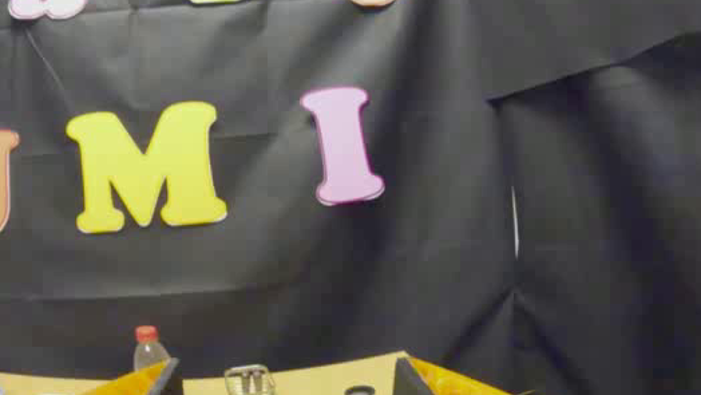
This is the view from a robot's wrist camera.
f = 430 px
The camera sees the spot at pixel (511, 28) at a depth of 0.977 m.
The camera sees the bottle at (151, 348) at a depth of 0.547 m.
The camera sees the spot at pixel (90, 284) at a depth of 0.851 m.
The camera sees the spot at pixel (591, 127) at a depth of 0.825 m.
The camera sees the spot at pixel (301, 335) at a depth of 1.006 m.
